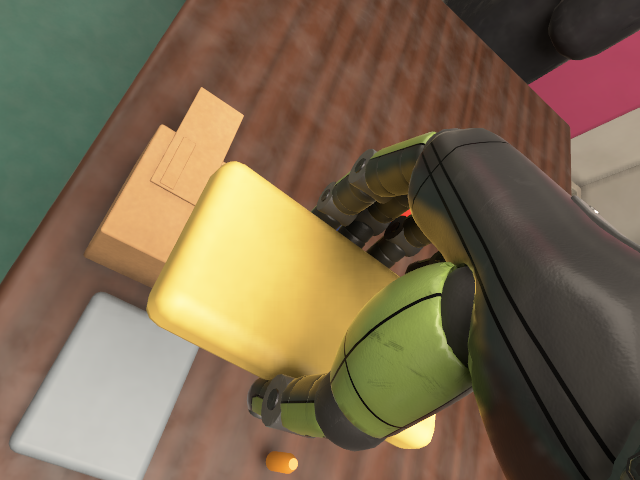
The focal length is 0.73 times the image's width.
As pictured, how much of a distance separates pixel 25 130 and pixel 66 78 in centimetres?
19.0

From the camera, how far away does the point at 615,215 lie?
2353mm

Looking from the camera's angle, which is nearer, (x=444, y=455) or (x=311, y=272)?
(x=311, y=272)

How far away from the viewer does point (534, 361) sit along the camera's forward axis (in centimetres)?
7.5

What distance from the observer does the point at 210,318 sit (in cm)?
15.0

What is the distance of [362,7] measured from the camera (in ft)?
2.64

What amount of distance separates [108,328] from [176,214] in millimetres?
117

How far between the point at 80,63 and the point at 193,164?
3.487 ft

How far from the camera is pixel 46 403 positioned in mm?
376

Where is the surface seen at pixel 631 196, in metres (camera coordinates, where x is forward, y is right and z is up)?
(2.332, 1.535, 0.214)

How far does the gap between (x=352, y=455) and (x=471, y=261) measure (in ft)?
1.66

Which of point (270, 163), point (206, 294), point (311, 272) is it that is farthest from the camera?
point (270, 163)

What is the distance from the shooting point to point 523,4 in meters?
1.05

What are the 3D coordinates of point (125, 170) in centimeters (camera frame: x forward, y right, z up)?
(48.6, -20.0, 7.1)

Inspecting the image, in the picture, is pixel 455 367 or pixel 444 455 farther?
pixel 444 455

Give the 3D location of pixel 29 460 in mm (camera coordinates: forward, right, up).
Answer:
(374, -229, -174)

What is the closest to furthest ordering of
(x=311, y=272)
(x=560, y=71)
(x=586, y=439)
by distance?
(x=586, y=439)
(x=311, y=272)
(x=560, y=71)

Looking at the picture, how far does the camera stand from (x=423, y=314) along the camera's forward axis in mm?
97

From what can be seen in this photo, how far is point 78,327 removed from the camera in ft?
1.33

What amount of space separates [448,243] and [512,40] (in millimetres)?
1175

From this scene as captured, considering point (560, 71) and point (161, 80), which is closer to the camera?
point (161, 80)

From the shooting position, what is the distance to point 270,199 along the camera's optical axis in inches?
7.16

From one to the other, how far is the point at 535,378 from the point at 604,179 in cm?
286.7
